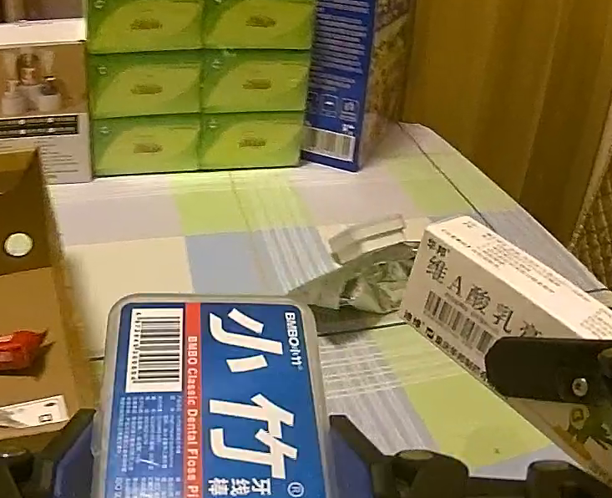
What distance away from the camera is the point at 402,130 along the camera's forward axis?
3.198ft

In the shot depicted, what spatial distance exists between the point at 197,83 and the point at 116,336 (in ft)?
1.998

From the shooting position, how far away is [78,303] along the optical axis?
536mm

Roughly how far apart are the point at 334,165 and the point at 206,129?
181 millimetres

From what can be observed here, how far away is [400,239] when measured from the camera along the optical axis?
61.6cm

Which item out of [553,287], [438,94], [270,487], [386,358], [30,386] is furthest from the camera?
[438,94]

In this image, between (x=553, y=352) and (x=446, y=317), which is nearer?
(x=553, y=352)

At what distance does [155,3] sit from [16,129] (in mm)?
219

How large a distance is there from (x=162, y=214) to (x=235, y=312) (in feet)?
1.801

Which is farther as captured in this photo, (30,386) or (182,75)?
(182,75)

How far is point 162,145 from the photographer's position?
74.3 cm

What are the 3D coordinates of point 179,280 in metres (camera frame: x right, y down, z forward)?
(-0.120, 0.029, 0.584)

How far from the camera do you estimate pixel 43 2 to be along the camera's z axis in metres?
1.435

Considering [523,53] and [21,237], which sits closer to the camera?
[21,237]

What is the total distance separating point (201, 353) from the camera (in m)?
0.145

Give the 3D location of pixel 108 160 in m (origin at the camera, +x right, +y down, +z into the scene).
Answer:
(-0.240, -0.110, 0.731)

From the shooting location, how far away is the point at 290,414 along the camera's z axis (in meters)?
0.137

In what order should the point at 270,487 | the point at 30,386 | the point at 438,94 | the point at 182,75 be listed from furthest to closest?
1. the point at 438,94
2. the point at 182,75
3. the point at 30,386
4. the point at 270,487

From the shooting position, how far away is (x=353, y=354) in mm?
524

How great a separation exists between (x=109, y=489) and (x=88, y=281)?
48.1 cm

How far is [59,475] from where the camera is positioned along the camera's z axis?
9.9 centimetres

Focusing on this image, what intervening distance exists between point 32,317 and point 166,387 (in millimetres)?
424

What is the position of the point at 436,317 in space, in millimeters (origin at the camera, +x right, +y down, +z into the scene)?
(45, 23, 212)
